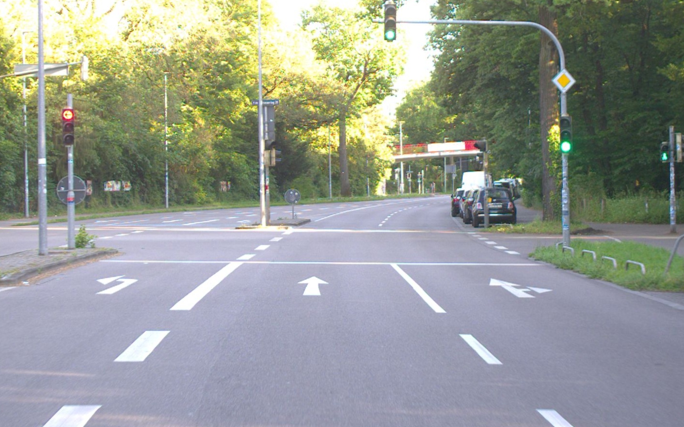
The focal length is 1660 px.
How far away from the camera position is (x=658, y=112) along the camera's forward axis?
218 ft

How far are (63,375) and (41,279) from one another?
13.2 metres

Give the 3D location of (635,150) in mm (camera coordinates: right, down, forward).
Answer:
(12214, -2617, 69418)

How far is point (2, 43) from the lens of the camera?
213ft

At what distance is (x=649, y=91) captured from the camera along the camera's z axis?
70.9 metres

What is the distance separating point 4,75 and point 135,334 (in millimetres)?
52335

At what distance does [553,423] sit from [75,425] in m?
3.13

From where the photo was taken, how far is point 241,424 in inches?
426

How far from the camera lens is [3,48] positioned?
65770 millimetres

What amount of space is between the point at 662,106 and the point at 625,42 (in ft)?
9.80

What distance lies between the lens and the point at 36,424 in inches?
422

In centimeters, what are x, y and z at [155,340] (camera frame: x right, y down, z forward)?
(-186, 126, 1658)

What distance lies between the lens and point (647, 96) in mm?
70425

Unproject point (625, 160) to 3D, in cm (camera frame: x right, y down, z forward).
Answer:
(1164, -217, 6854)

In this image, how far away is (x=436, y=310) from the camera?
2099cm

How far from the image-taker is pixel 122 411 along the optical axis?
11370mm
